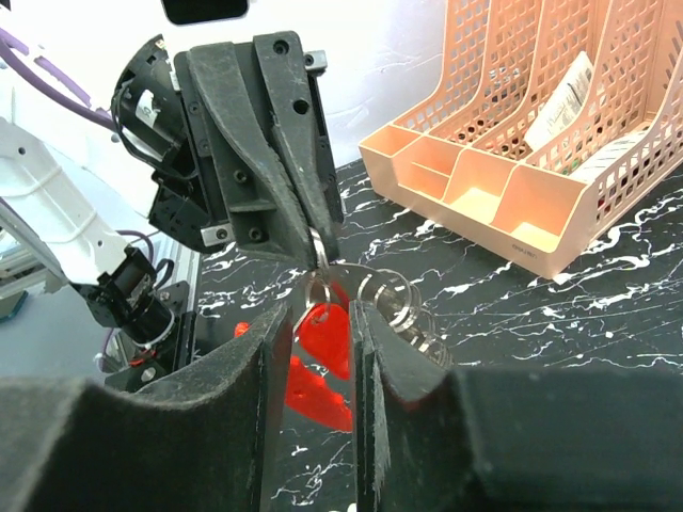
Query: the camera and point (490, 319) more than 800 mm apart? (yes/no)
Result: no
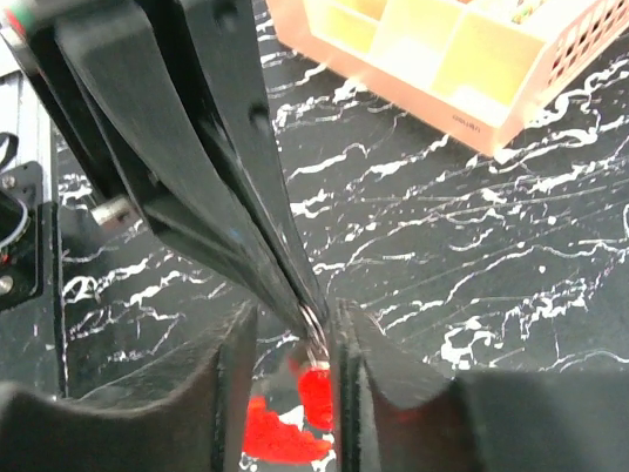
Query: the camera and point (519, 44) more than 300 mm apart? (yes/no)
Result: yes
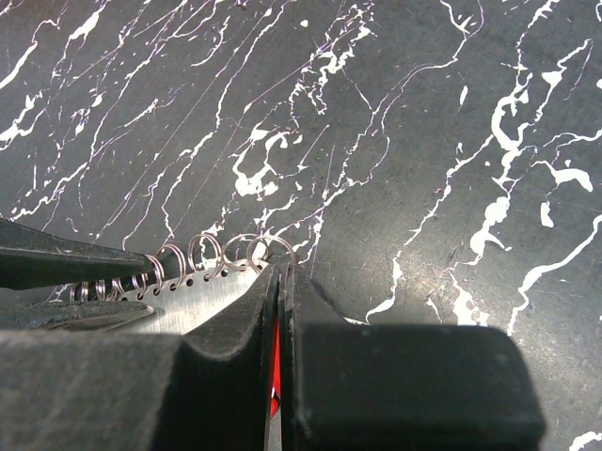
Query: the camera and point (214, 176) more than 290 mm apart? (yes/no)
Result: no
